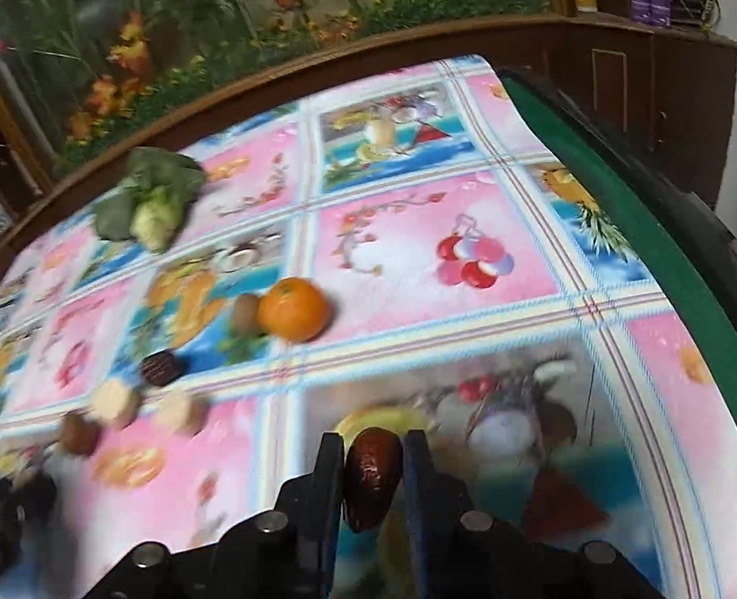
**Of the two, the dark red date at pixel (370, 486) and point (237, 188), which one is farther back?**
point (237, 188)

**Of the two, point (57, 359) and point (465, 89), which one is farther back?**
point (465, 89)

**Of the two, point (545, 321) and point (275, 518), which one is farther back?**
point (545, 321)

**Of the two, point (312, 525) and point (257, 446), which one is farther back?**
point (257, 446)

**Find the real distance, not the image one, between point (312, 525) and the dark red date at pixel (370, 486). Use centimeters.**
3.4cm

